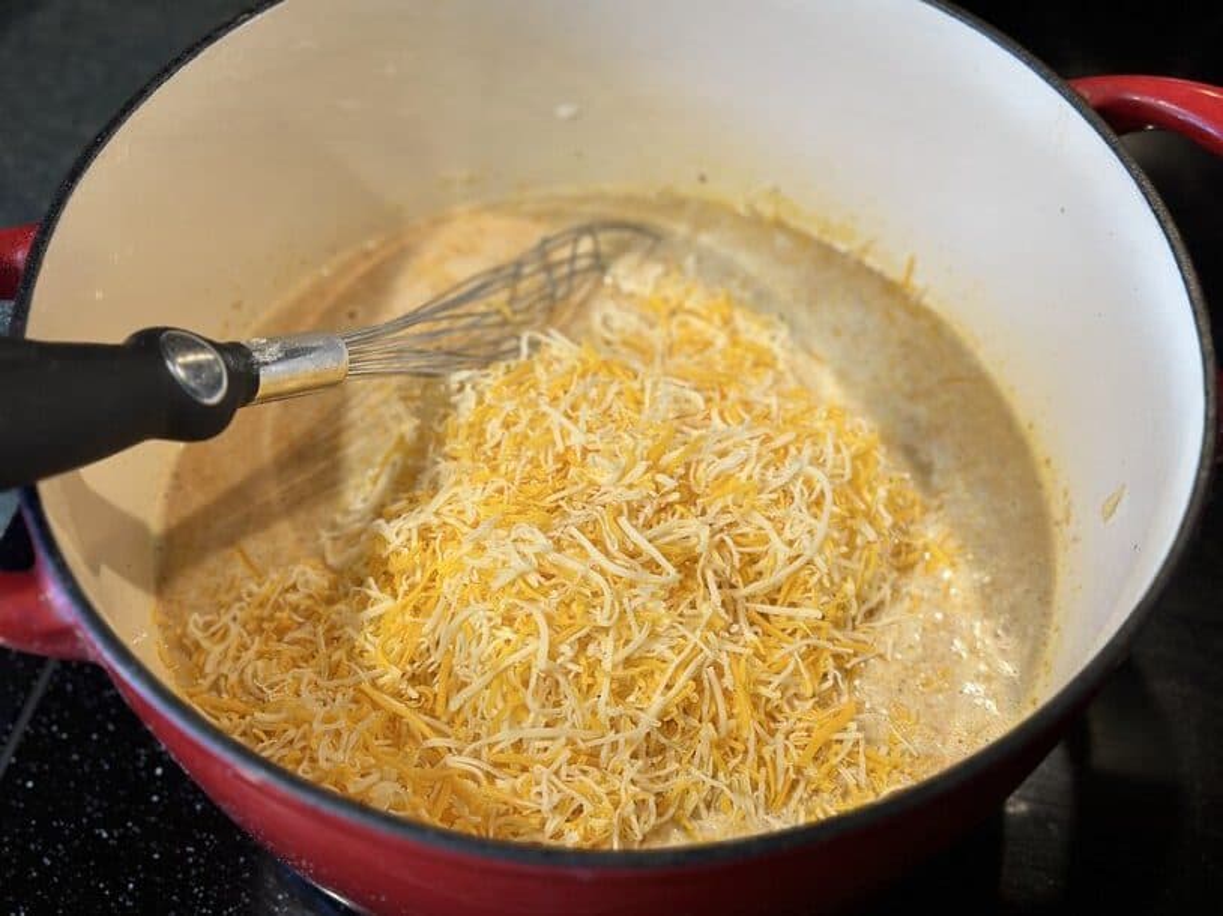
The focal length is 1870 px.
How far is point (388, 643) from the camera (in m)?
0.414
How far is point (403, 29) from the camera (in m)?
0.480
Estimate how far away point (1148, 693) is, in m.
0.448
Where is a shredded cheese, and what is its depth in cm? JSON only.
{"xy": [597, 598], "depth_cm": 40.9}
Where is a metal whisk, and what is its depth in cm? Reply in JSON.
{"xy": [451, 317], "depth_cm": 49.3}
